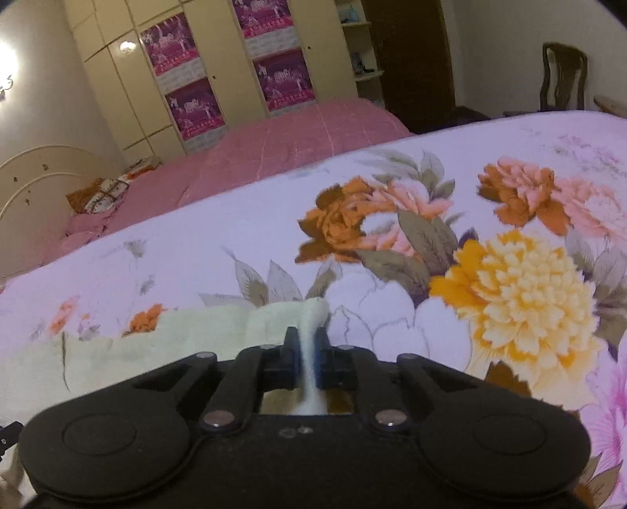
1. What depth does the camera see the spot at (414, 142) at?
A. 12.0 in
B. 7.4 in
A
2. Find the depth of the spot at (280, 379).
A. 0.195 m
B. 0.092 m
B
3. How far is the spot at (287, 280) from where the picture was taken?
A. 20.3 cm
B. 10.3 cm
A
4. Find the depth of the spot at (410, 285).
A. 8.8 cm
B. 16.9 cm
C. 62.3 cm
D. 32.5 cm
B
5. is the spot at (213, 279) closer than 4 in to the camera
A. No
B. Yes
A
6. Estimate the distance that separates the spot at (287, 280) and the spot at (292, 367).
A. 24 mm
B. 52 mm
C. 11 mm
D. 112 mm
D
